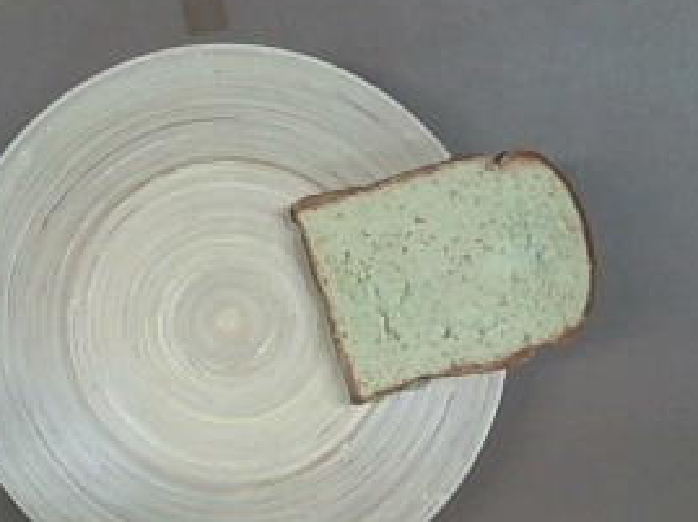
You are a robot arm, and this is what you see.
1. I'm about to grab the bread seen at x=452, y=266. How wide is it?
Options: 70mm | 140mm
140mm
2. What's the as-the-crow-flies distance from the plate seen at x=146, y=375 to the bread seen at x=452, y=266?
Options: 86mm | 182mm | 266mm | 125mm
182mm
